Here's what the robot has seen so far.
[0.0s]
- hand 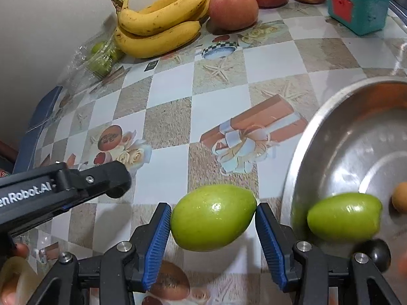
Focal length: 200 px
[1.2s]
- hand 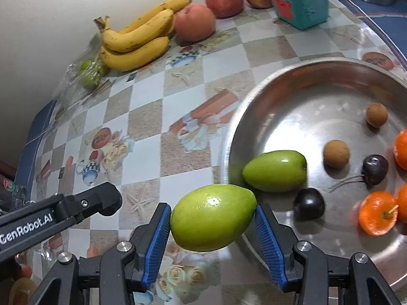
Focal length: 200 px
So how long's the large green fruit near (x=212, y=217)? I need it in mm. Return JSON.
{"value_mm": 54}

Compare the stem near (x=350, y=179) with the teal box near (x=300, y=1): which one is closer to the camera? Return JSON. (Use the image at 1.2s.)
{"value": "stem"}

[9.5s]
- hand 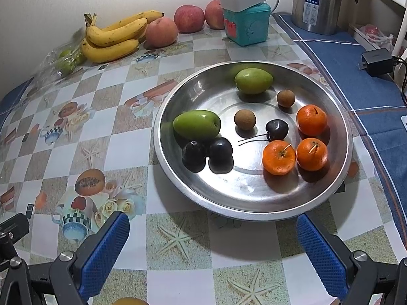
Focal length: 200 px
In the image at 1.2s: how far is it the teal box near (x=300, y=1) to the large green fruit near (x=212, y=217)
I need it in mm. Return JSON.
{"value_mm": 291}

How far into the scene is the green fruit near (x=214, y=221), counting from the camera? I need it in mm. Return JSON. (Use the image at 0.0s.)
{"value_mm": 105}

